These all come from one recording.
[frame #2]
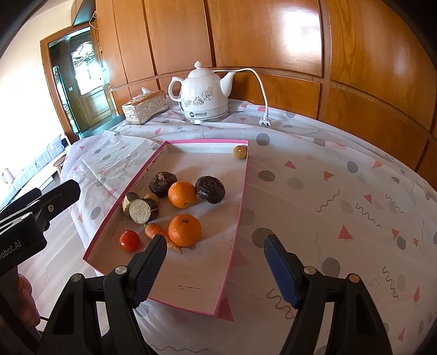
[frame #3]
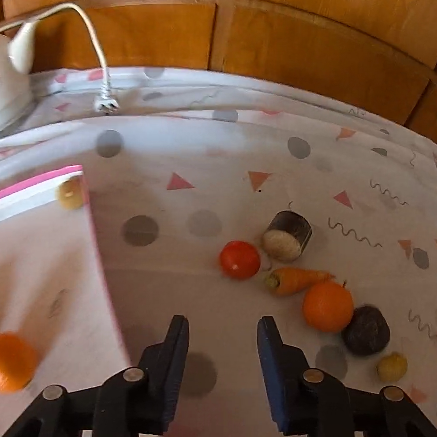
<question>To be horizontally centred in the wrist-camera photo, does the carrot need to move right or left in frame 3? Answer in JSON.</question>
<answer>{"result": "left"}</answer>
